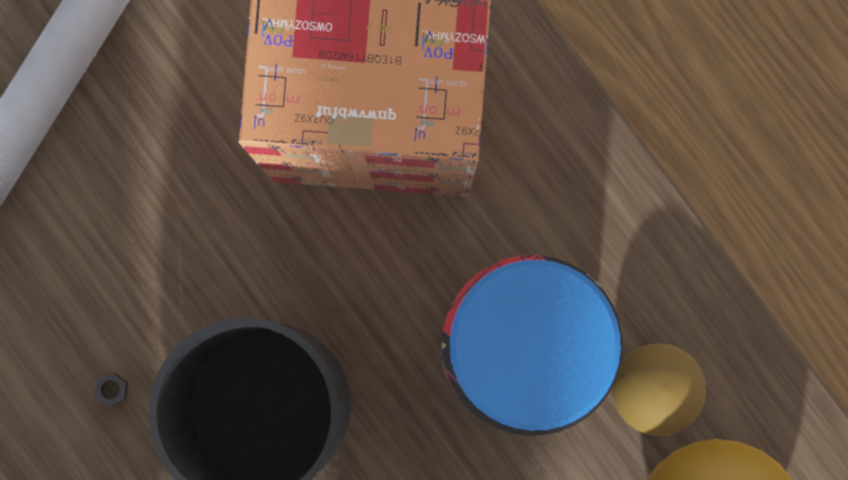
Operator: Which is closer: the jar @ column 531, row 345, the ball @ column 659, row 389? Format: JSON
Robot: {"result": "jar"}
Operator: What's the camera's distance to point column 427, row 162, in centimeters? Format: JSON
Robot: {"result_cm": 71.0}
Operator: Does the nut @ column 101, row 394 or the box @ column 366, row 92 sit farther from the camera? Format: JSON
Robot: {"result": "nut"}
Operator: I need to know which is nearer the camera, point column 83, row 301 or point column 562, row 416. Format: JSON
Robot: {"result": "point column 562, row 416"}
